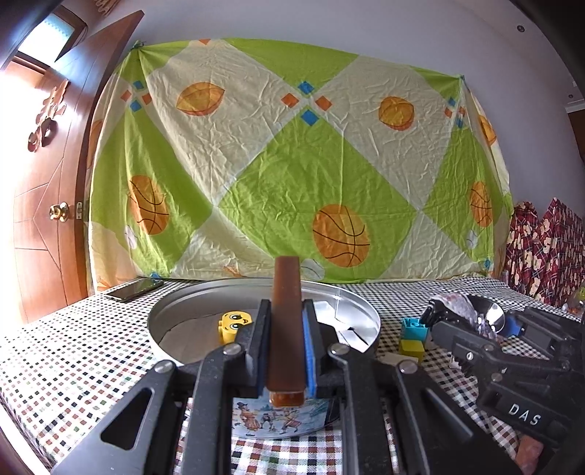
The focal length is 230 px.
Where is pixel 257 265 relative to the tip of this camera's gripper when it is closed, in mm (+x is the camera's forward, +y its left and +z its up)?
(448, 74, -6)

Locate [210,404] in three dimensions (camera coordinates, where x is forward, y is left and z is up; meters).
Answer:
(0.048, 0.021, -0.043)

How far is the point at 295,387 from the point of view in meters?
0.08

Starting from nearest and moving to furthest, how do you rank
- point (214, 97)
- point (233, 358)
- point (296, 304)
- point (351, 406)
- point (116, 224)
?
point (351, 406)
point (233, 358)
point (296, 304)
point (214, 97)
point (116, 224)

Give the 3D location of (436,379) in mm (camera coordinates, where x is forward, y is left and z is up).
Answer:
(181, -173, -148)

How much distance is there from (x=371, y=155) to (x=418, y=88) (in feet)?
1.18

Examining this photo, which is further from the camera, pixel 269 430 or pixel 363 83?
pixel 363 83

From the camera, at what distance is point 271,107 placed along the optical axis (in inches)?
19.60

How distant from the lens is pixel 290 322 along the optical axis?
0.345 ft

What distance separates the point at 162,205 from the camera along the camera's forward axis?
0.52 meters

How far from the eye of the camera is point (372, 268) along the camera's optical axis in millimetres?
576

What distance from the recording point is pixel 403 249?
1.862ft

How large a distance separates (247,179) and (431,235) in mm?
545

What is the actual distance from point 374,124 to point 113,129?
781 millimetres

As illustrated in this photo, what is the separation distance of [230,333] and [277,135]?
47.0 cm

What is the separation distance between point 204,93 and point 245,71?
5.18 inches

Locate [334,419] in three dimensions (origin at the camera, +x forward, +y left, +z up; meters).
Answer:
(0.147, -0.042, -0.145)

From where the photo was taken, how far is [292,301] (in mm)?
116

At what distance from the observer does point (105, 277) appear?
20.30 inches

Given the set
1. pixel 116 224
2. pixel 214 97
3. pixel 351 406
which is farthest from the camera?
pixel 116 224

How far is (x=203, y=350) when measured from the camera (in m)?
0.24

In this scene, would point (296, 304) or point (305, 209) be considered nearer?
point (296, 304)

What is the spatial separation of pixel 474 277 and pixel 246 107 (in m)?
0.86

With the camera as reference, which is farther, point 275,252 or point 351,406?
point 275,252

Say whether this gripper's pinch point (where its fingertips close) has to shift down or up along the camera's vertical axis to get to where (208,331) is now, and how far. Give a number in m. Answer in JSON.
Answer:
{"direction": "down", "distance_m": 0.082}

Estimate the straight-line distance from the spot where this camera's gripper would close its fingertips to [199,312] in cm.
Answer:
24.3

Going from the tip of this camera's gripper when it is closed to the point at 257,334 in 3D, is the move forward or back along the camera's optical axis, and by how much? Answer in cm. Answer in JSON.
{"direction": "back", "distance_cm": 4.4}
